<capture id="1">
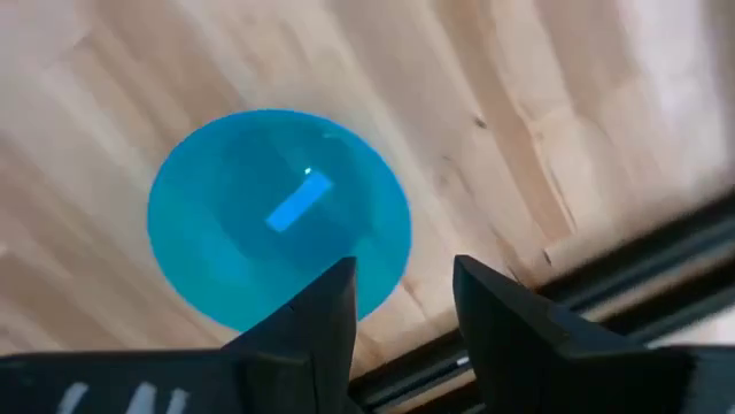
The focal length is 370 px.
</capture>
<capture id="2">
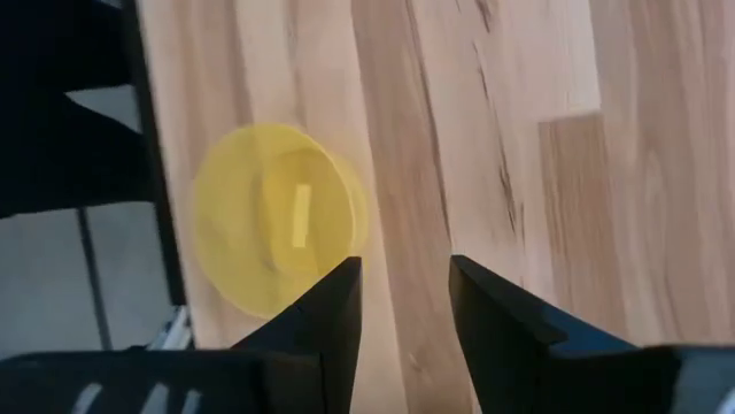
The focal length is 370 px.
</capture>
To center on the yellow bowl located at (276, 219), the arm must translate left.
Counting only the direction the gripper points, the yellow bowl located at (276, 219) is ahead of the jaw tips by 158 millimetres.
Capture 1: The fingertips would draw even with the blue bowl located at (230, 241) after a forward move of 100 millimetres.
